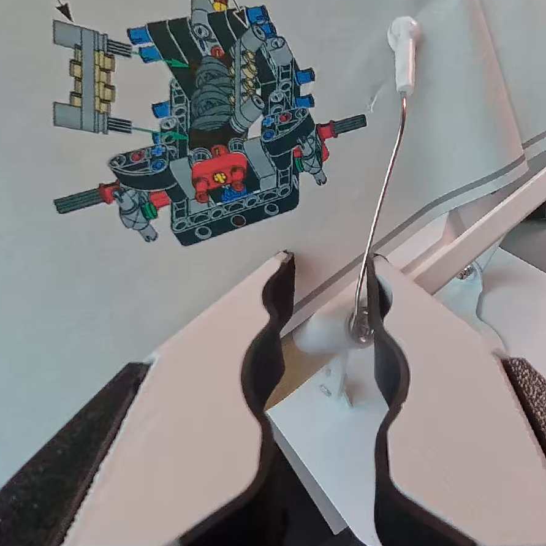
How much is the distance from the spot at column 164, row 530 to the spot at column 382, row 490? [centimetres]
Roughly 3.1cm in a straight line.
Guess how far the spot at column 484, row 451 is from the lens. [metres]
Its depth is about 0.071m.
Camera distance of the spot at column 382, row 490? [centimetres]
The camera is 6.9cm from the spot at column 382, row 490.
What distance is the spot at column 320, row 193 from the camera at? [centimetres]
15.6cm or so.
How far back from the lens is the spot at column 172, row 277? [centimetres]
Maybe 14.7cm.
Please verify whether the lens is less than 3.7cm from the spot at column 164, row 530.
No
